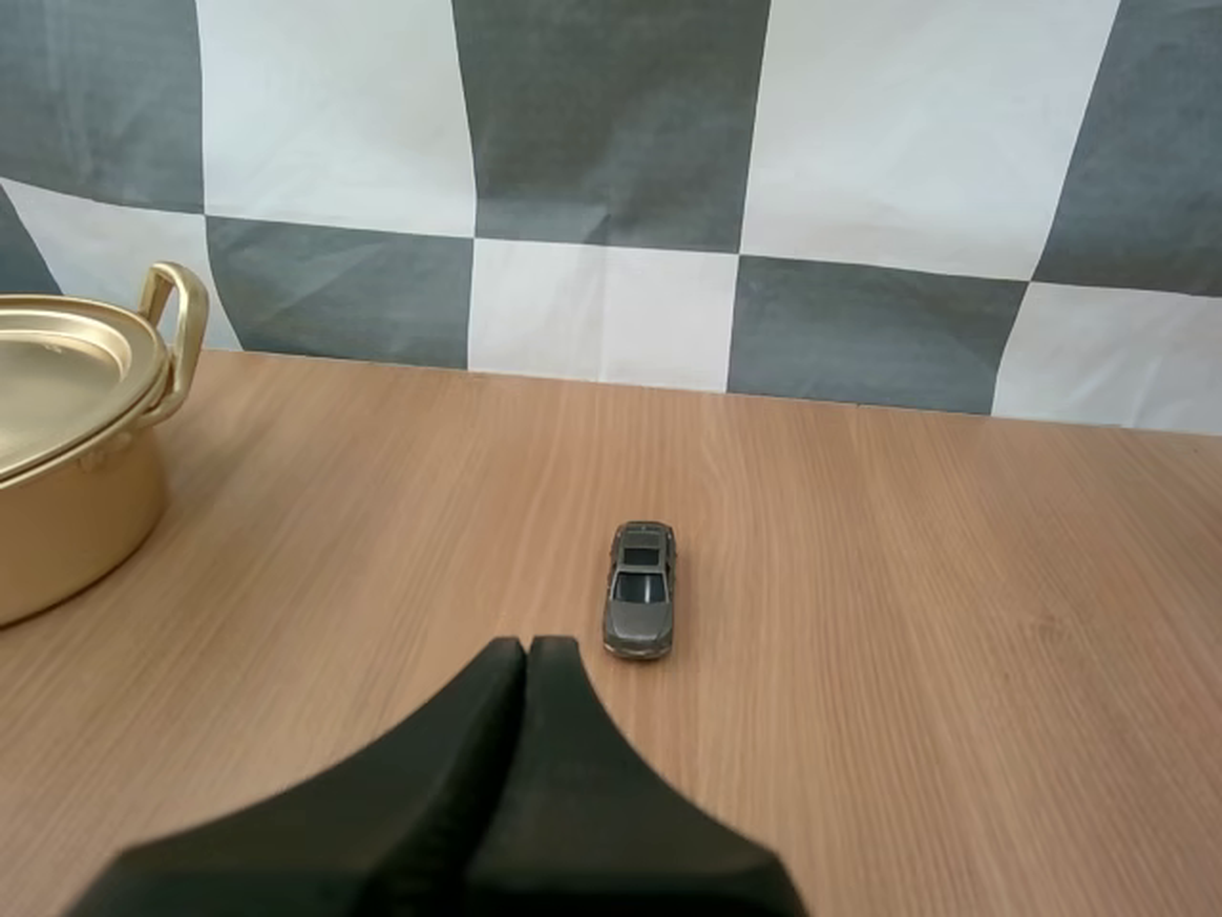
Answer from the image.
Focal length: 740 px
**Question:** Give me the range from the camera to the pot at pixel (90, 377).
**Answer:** 30.1 centimeters.

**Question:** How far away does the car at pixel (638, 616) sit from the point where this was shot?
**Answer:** 27.1 centimeters.

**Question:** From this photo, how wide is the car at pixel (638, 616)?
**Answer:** 2.4 centimeters.

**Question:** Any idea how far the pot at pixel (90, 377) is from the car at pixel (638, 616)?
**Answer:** 24.4 centimeters.

